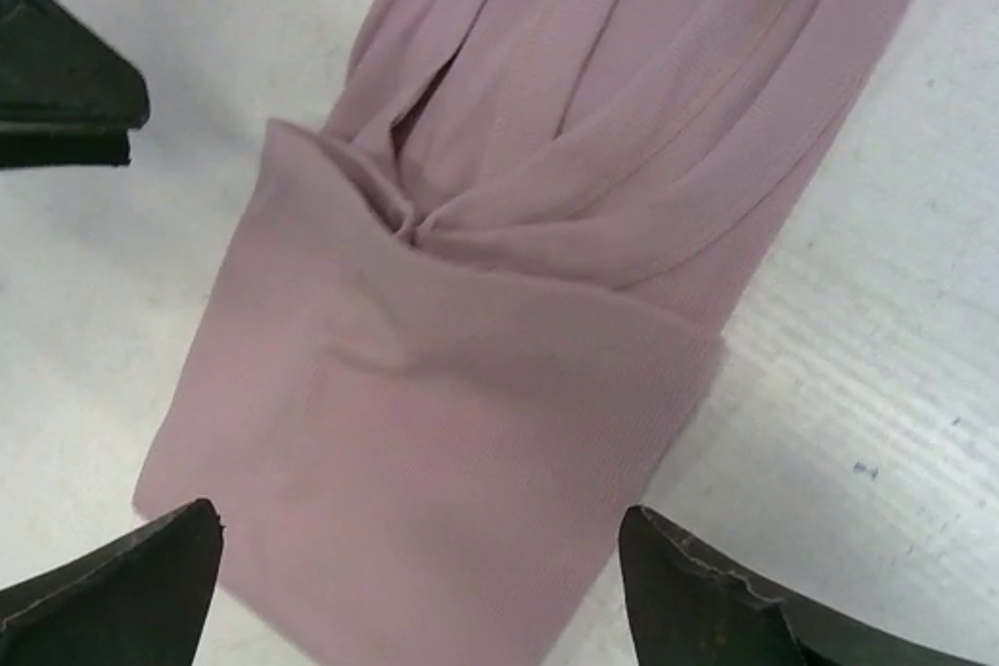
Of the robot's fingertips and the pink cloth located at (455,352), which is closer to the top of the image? The pink cloth located at (455,352).
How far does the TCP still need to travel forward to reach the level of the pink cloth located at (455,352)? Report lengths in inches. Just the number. 4.8
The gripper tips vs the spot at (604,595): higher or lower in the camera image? Higher.
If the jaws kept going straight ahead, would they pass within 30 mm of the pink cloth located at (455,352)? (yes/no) No.
